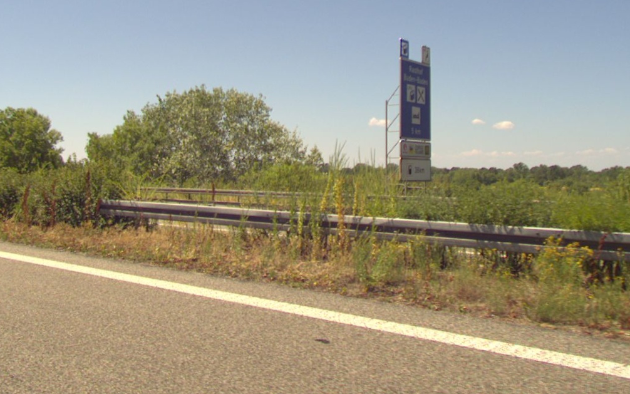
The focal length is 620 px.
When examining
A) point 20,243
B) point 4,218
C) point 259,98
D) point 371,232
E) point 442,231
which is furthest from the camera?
point 259,98

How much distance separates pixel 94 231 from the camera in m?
10.4

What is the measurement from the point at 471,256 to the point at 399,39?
22209 mm

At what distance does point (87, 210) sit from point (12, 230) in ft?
7.25

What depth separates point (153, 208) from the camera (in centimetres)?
1125

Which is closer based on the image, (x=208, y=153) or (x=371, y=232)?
(x=371, y=232)

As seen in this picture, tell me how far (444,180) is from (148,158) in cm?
2613

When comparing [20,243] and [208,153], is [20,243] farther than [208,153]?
No

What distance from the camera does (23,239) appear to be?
1174 centimetres

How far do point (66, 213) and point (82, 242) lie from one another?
2048mm

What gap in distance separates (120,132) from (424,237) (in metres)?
49.2

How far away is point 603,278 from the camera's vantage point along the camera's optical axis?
22.9ft

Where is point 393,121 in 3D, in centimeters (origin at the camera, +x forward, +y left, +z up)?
(3033, -368, 354)

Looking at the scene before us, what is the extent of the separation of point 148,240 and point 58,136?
228 ft

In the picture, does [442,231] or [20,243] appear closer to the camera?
[442,231]

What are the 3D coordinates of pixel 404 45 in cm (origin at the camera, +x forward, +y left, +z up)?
(2986, -420, 699)

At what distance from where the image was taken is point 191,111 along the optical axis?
4762 cm

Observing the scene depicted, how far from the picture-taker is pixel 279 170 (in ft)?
133

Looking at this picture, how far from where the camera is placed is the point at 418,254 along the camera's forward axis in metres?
7.77

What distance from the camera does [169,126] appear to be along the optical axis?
178 feet

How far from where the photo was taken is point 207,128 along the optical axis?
165ft

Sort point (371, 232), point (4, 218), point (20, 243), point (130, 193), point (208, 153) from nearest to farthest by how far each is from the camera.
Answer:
point (371, 232) → point (20, 243) → point (130, 193) → point (4, 218) → point (208, 153)

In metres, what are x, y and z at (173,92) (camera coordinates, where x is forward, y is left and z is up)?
(54.41, 12.62, 9.06)
